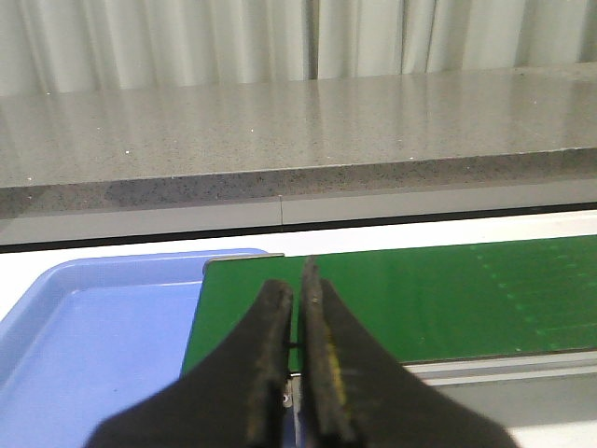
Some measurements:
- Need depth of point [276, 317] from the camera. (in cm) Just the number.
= 9.5
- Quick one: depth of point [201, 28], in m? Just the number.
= 1.111
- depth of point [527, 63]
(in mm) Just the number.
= 1145
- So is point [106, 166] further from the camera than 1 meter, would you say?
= no
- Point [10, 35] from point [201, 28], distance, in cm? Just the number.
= 45.7
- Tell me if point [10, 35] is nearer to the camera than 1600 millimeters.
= yes
